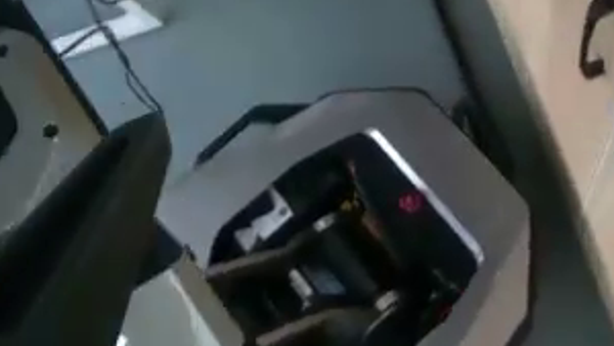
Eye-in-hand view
Tell me how far into the scene point [191, 93] sits, measured from the camera.
about 1.26 m
Tell me how far into the scene point [66, 297] sits, measured from the camera.
about 0.09 m
Tell me how far into the scene point [246, 97] sits, measured from the camera.
about 1.23 m
Tell me how far into the scene point [326, 50] sits, measured from the camera.
about 1.20 m
Tell me how far into the scene point [148, 7] sits, measured from the camera.
about 1.31 m
Tell me how far into the scene point [316, 74] sits, measured from the camera.
about 1.20 m
